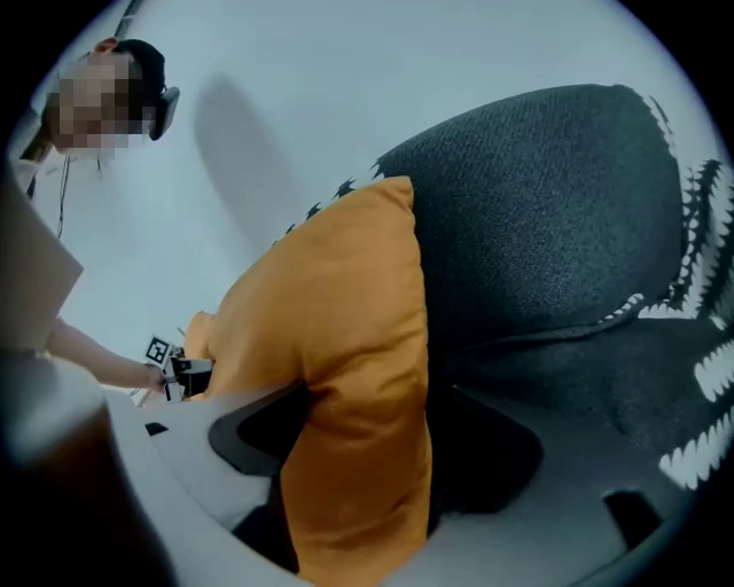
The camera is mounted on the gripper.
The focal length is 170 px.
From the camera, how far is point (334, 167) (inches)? 9.3
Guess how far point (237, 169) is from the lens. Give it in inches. 10.4
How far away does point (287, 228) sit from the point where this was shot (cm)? 32.8
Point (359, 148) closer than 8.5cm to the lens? No.
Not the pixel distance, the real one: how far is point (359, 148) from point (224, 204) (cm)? 36.4
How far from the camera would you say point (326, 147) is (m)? 0.216
